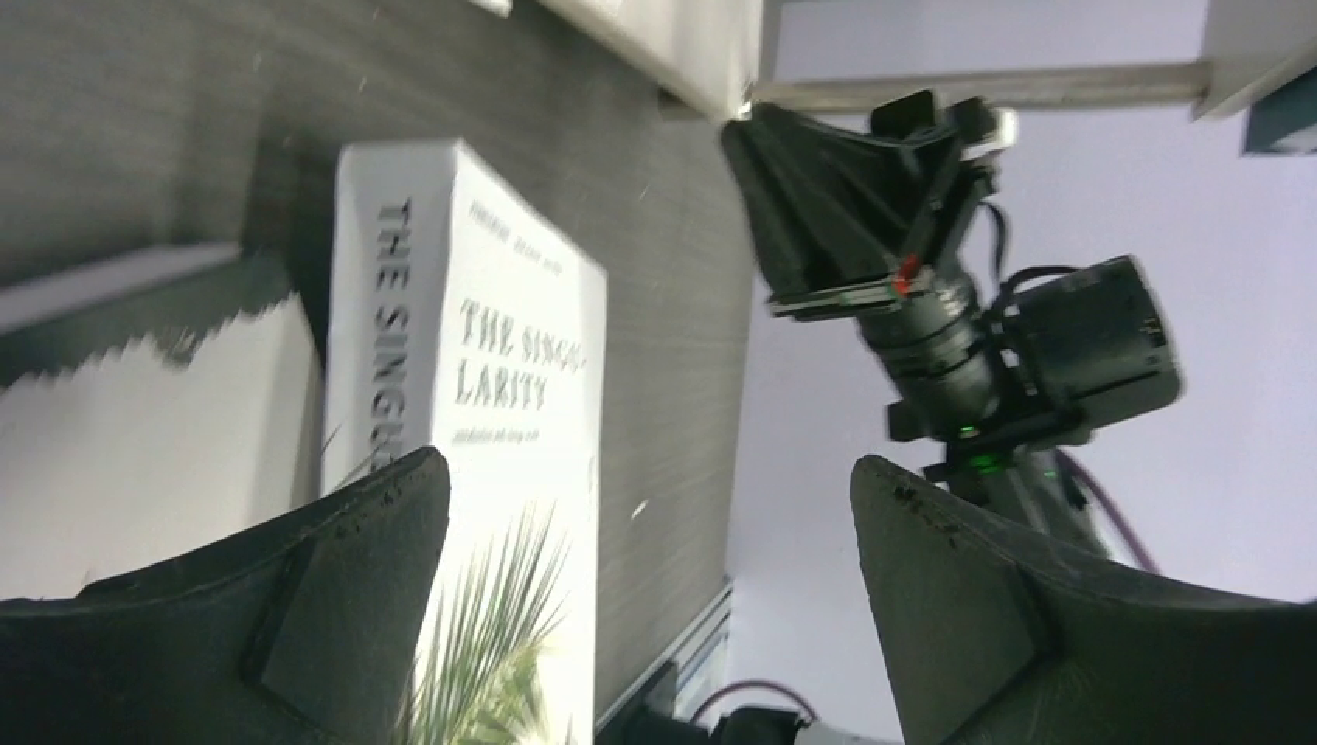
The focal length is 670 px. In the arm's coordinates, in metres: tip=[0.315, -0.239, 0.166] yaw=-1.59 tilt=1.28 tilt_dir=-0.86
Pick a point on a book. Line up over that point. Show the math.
Book: at (468, 298)
Where the gripper would land: (284, 413)
Error right in the image ~ 0.040 m
Error up in the image ~ 0.031 m
Image right, in the arm's axes = (cos(yaw), sin(yaw)) = (cos(-1.59), sin(-1.59)) = (-0.019, -1.000)
Image up, in the arm's axes = (-sin(yaw), cos(yaw)) = (1.000, -0.019)
Move = error right * image right + error up * image up = 0.040 * (-0.019, -1.000) + 0.031 * (1.000, -0.019) = (0.030, -0.041) m
Goal = tip + move = (0.315, -0.239) + (0.030, -0.041) = (0.345, -0.280) m
Distance to move = sqrt(0.030**2 + (-0.041)**2) = 0.051 m
Lined up before the move (within 0.02 m)? 0.051 >= 0.02, so no
